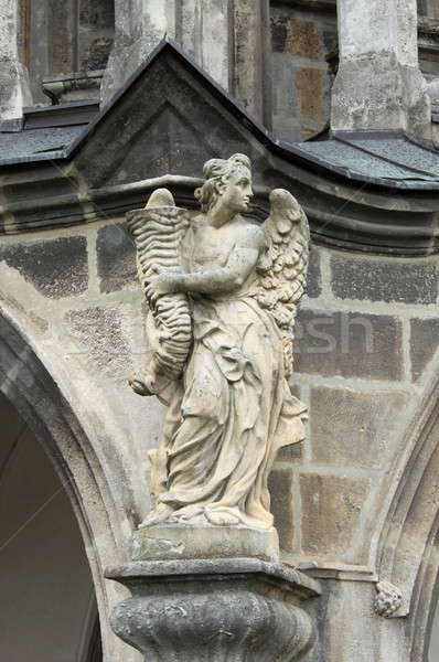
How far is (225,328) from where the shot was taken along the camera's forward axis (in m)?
11.7

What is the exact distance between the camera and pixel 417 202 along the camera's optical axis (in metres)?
12.8

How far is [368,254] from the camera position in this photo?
12904 millimetres

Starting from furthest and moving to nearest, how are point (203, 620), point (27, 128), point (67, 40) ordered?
point (67, 40), point (27, 128), point (203, 620)

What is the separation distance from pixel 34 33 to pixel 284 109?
115 cm

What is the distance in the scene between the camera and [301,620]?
1181 centimetres

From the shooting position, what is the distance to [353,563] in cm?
1226

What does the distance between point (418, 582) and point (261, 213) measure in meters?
1.40

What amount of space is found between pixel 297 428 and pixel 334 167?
1.20 m

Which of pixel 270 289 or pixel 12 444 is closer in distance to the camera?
pixel 270 289

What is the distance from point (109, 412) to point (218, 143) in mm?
1010

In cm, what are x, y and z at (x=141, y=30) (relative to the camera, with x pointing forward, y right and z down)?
(1311, -29, -110)

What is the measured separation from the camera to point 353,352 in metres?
12.7

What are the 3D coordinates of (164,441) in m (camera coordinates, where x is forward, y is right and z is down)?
(11.60, -0.18, 0.36)

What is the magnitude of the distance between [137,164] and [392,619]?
1813mm

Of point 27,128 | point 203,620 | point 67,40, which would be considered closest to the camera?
point 203,620

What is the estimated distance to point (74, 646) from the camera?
15771mm

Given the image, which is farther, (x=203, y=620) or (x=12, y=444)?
(x=12, y=444)

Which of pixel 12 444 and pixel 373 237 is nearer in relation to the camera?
pixel 373 237

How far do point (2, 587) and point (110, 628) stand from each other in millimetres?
4129

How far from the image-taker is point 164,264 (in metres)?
11.7

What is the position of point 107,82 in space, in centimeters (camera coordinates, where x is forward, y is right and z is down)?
(1310, -41, -91)

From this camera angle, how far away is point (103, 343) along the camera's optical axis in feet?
40.9
